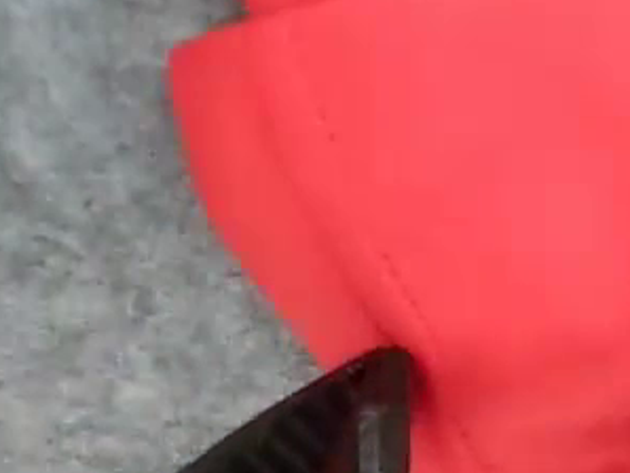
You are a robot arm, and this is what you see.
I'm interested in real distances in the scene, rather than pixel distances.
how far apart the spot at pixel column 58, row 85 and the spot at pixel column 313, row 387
roughly 44 millimetres
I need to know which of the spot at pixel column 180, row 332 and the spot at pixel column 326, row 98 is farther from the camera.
the spot at pixel column 180, row 332
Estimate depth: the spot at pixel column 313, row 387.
roughly 113 millimetres
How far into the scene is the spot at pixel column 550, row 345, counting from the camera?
roughly 112 millimetres
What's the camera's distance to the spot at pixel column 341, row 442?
roughly 107 millimetres
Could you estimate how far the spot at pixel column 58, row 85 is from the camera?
roughly 109 millimetres
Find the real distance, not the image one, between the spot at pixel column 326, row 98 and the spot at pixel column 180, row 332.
roughly 39 millimetres
